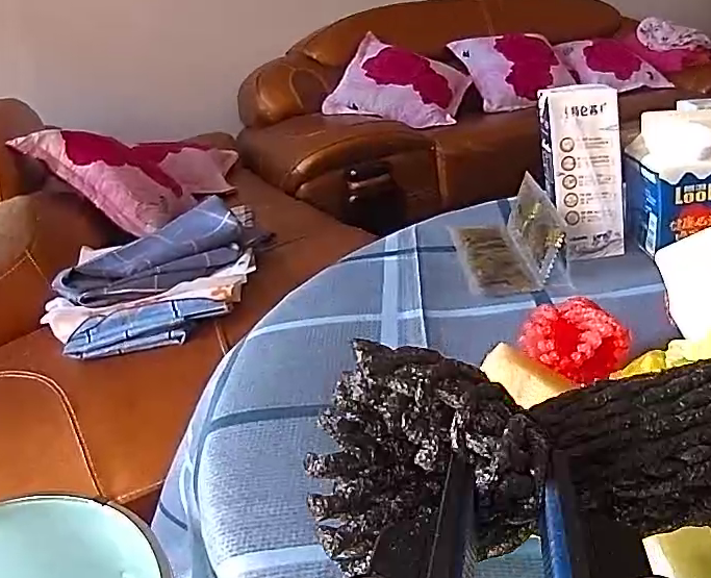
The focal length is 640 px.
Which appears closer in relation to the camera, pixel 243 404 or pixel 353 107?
pixel 243 404

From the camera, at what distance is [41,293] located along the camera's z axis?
3.785 feet

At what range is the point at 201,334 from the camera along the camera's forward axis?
0.979 m

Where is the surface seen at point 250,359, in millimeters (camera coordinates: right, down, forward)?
(-67, 43, 399)

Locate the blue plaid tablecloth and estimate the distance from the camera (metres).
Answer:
(297,358), 0.388 metres

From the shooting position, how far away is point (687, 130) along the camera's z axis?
0.409 metres

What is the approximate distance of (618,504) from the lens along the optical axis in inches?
4.36

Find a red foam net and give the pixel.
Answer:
[573, 337]

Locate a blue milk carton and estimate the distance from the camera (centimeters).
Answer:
(682,192), 41.6 centimeters

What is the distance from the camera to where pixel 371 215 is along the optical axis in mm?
1987

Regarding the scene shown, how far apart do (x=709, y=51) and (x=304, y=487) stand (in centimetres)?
315.1

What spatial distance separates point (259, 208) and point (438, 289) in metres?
1.242

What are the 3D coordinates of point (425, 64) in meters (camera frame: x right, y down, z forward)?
(0.240, -0.861, 2.354)

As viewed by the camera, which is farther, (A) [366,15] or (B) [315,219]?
(A) [366,15]

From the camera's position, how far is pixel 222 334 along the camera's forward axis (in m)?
0.975

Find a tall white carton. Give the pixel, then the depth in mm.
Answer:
(583, 171), 442 mm

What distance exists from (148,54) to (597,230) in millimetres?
2441

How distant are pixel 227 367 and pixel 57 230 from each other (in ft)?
3.449

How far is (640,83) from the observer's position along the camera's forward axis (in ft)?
8.054

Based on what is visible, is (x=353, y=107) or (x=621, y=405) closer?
(x=621, y=405)

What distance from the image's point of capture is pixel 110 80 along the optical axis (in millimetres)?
2419
